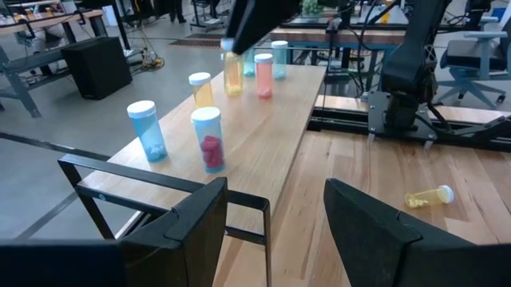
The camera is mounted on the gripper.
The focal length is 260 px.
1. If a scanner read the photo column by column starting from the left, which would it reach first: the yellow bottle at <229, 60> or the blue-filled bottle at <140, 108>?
the blue-filled bottle
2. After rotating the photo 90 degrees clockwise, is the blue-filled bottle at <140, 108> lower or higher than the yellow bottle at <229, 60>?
higher
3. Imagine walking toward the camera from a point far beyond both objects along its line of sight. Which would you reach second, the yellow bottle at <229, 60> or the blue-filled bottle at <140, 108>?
the blue-filled bottle
